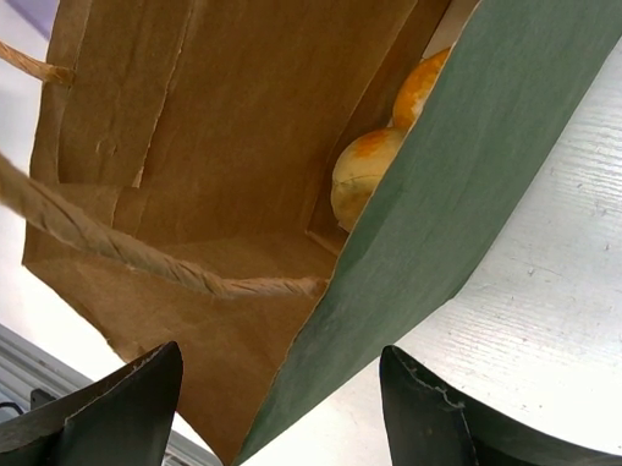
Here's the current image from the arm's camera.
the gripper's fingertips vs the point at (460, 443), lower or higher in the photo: higher
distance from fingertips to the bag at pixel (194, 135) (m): 0.12
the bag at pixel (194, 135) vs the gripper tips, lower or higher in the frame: higher
